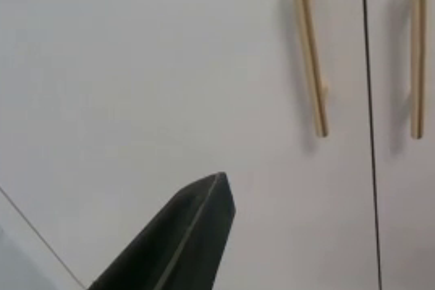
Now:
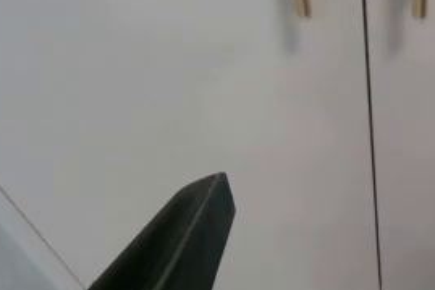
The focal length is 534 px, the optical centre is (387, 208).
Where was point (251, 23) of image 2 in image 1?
[279, 138]
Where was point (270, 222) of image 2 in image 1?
[288, 280]
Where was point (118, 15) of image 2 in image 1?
[169, 132]
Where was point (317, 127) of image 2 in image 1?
[331, 210]
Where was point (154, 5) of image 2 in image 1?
[199, 126]
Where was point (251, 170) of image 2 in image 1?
[273, 241]
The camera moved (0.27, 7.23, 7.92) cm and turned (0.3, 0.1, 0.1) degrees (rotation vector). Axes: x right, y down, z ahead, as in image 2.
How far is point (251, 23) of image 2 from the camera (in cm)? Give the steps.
Match in image 1: (279, 138)
Lens distortion: small
Without the rotation = (279, 138) rotated by (-0.3, -0.1, -0.1) degrees = (278, 141)
Disparity in y = 141 - 23 = 118 px
Pixels from centre = 141 - 208 = -67 px
Depth = (focal length * move down - pixels from centre * move ahead) / disparity = (534 * 7.23 - (-67) * 7.92) / 118 = (3860.82 - (-530.64)) / 118 = 4391.46 / 118 = 37.2 cm
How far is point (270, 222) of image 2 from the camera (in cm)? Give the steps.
Match in image 1: (288, 280)
Lens distortion: small
Without the rotation = (288, 280) rotated by (-0.3, -0.1, -0.1) degrees = (287, 283)
Disparity in y = 283 - 222 = 61 px
Pixels from centre = 283 - 208 = 75 px
Depth = (focal length * move down - pixels from centre * move ahead) / disparity = (534 * 7.23 - 75 * 7.92) / 61 = (3860.82 - 594) / 61 = 3266.82 / 61 = 53.6 cm
